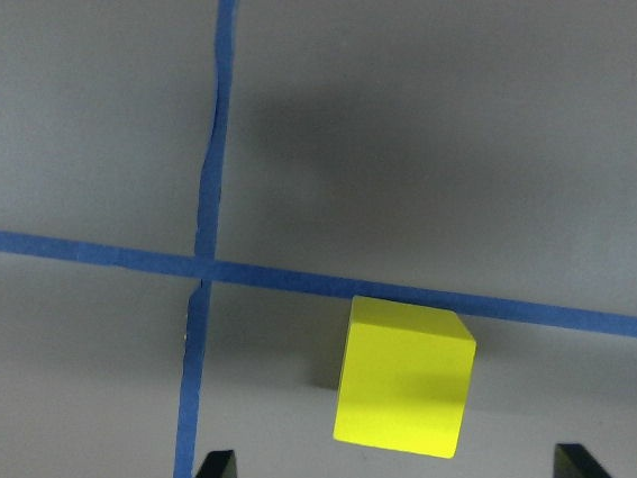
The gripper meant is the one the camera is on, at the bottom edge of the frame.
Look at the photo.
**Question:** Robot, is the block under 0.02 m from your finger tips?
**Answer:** No.

